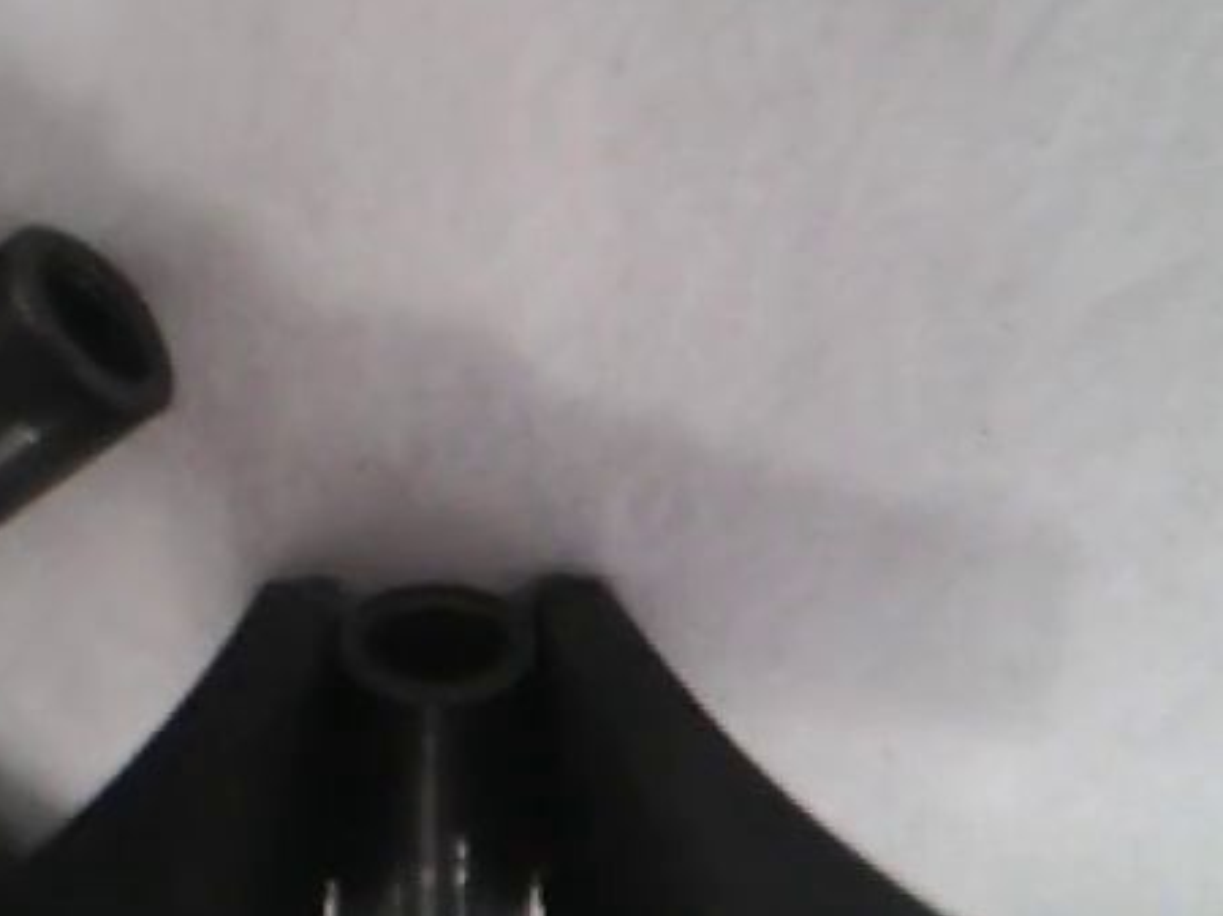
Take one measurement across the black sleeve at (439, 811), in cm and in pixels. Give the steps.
Real size ~ 1.5 cm
Opposite edges: (341, 811), (534, 811)
Size in the image = 534 - 341 = 193 px
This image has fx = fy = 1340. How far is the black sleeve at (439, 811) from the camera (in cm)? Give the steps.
Distance from the camera = focal length * real size / size in the image = 1340 * 1.5 / 193 = 10.4 cm
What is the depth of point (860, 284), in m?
0.106
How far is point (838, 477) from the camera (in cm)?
11.1
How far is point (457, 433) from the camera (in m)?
0.114
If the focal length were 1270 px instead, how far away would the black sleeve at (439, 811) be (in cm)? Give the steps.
Distance from the camera = focal length * real size / size in the image = 1270 * 1.5 / 193 = 9.9 cm
